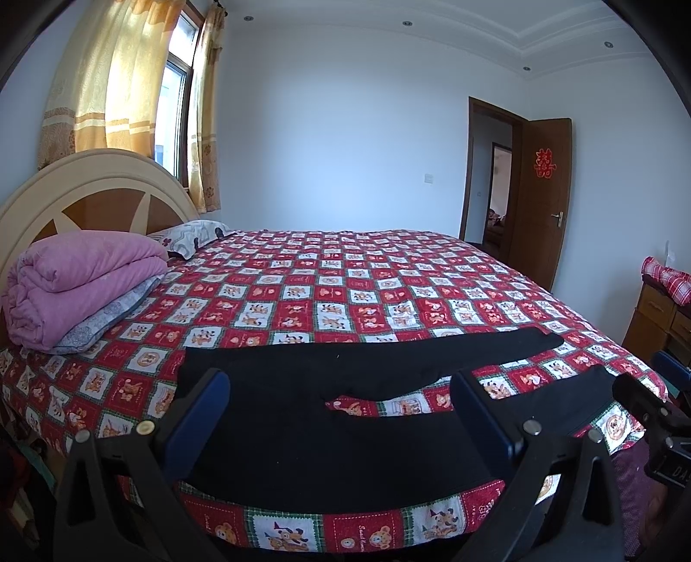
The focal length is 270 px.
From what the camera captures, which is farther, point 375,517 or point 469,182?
point 469,182

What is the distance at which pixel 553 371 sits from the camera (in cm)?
39.6

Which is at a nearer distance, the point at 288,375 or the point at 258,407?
the point at 258,407

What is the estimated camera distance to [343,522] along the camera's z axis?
0.231 metres

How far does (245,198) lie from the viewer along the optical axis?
2.312 metres

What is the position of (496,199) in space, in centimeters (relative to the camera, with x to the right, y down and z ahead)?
(287.4, -173.4, 394.9)

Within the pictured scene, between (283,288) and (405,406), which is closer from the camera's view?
(405,406)

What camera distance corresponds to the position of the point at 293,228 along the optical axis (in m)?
2.482

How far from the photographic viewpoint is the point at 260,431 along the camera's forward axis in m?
0.314

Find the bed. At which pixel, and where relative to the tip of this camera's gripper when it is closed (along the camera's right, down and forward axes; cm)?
(302, 276), offset (-11.5, -9.5, 73.7)

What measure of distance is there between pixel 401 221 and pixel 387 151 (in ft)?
2.383

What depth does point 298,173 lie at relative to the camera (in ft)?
7.453

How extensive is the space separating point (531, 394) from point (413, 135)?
2555 mm

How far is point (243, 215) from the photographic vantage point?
7.817ft

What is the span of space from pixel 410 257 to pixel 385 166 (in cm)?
156.7

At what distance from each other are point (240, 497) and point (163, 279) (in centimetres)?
78.5

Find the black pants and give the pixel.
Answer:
(302, 415)

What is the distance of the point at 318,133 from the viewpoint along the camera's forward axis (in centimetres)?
212.8

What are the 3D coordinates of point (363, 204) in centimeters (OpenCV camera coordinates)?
(24.9, -87.6, 244.2)
